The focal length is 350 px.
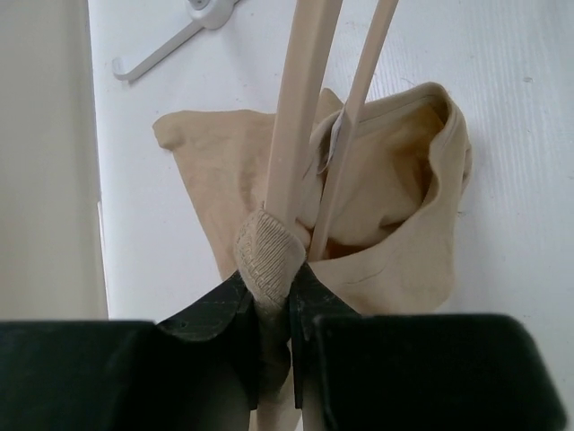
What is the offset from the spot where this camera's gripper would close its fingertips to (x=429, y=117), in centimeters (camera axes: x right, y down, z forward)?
(11.1, -9.4, 11.3)

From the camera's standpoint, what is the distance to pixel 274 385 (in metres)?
0.10

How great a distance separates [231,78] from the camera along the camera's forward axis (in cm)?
43.3

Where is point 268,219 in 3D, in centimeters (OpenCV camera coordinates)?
(-0.6, 0.0, 10.6)

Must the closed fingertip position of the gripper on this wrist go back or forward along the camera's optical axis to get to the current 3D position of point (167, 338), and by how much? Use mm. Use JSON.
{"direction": "back", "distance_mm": 109}

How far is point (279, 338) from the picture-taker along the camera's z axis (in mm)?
102

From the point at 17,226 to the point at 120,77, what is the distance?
259mm

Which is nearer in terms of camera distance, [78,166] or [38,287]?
[38,287]

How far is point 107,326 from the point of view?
3.3 centimetres

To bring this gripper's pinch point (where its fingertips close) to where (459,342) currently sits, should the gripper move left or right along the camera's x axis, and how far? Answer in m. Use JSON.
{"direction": "right", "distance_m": 0.021}

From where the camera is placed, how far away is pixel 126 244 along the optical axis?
0.53 m

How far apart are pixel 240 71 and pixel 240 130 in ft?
0.26

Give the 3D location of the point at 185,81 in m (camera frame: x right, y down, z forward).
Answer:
(-0.141, -0.188, 0.472)

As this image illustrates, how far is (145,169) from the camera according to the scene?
0.51m

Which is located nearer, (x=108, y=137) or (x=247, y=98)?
(x=247, y=98)

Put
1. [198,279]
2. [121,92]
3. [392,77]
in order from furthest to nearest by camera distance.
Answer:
[121,92]
[198,279]
[392,77]

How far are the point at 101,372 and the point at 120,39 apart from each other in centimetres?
63.9

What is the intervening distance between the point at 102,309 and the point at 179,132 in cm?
32.4

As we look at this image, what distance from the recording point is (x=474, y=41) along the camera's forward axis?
0.996ft

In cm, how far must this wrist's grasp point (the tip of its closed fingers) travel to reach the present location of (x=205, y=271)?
32.3

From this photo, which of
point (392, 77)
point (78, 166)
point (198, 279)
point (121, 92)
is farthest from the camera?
point (78, 166)

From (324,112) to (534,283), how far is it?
0.24 meters

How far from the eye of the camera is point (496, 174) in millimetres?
295

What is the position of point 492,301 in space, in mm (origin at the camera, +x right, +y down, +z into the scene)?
(173, 69, 296)

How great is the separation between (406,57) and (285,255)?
0.30 meters

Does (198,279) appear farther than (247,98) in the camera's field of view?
Yes

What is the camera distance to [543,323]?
0.28m
